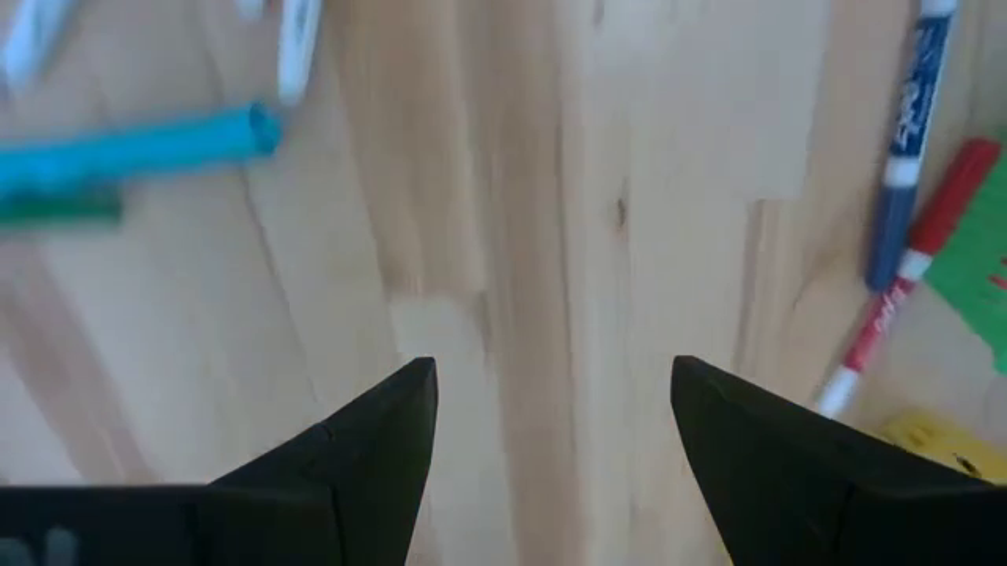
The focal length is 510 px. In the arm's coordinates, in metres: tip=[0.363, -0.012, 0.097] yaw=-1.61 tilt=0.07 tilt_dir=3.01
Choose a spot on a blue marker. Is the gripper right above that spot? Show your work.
Blue marker: pixel (907, 148)
Spot straight below the gripper: (532, 221)
Error right in the image ≈ 0.140 m
Error up in the image ≈ 0.032 m
Image right, in the arm's axes = (cos(yaw), sin(yaw)) = (cos(-1.61), sin(-1.61)) = (-0.039, -0.999)
Image up, in the arm's axes = (-sin(yaw), cos(yaw)) = (0.999, -0.039)
Move = error right × image right + error up × image up = 0.140 × (-0.039, -0.999) + 0.032 × (0.999, -0.039) = (0.027, -0.141) m
Goal = tip + move = (0.363, -0.012) + (0.027, -0.141) = (0.390, -0.153) m
Length of the move = √(0.027² + (-0.141)²) = 0.144 m
Lined up (within 0.02 m)? 0.144 ≥ 0.02, so no
